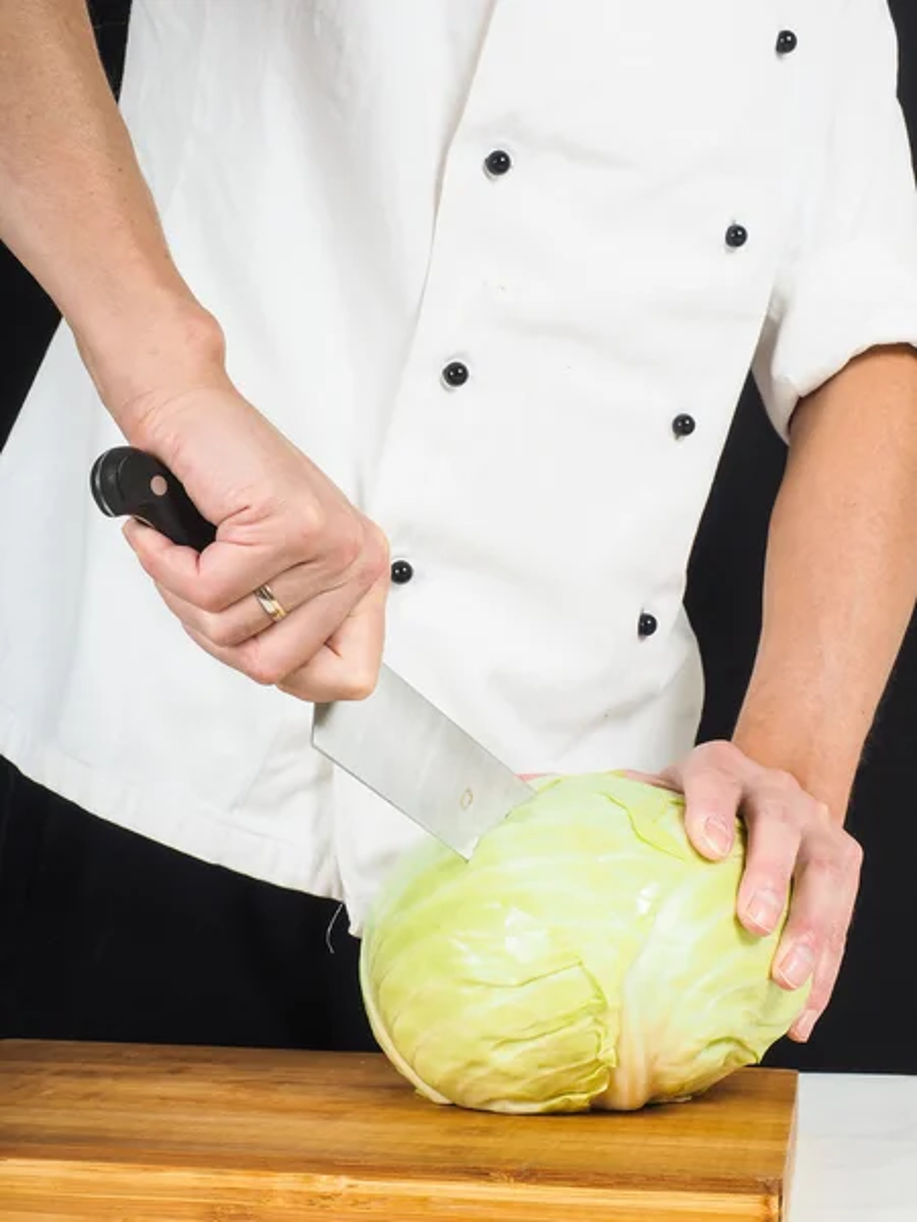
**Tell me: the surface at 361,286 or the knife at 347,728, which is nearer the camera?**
the knife at 347,728

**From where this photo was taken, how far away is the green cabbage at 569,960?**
1.21 meters

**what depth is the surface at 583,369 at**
1.40 meters

